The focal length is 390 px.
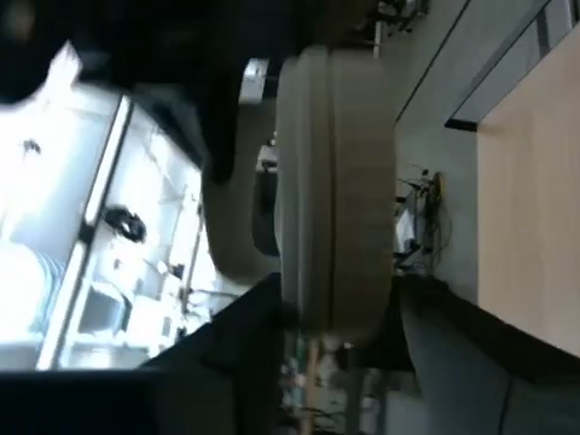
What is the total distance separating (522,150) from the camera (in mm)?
282

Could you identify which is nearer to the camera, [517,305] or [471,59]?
[517,305]

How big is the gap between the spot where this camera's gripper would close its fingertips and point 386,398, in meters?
3.103

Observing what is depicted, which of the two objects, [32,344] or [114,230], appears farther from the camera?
[114,230]

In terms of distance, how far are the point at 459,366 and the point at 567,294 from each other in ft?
0.645

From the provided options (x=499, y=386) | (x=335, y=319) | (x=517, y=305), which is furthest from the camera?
(x=517, y=305)

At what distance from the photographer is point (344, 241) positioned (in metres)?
0.081

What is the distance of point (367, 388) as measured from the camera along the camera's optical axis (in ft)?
9.459

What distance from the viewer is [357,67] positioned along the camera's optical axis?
8.3cm

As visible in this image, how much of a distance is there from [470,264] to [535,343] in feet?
8.084

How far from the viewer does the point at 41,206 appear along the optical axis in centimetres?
271.4

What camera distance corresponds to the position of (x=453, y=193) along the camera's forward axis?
265.7 centimetres

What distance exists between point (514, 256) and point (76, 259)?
9.410ft

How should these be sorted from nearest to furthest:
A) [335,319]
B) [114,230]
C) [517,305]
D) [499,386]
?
[499,386] → [335,319] → [517,305] → [114,230]

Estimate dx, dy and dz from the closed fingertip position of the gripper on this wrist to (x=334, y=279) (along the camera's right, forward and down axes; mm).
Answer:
(-6, -26, -7)

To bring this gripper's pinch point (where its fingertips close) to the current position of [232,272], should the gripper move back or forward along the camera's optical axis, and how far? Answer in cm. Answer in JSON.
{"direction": "forward", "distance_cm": 9.3}

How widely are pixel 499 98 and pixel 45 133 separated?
10.422ft

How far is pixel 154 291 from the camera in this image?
434.6cm

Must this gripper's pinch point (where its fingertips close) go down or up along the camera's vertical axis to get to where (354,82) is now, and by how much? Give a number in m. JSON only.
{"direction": "up", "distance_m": 0.048}

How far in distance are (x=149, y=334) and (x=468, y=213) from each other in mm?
3469

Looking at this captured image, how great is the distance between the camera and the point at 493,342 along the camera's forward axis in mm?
65

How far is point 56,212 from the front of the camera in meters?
2.743

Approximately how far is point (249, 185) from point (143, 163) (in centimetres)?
459.8

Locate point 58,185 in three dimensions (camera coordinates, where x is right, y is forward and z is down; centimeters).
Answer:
(-160.0, 277.7, -22.1)

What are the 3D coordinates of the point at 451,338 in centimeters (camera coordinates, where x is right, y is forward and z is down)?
(3.1, 7.3, 2.3)

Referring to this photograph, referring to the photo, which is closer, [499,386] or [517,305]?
[499,386]

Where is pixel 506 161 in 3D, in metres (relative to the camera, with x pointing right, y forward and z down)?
(0.172, 0.301, -0.045)
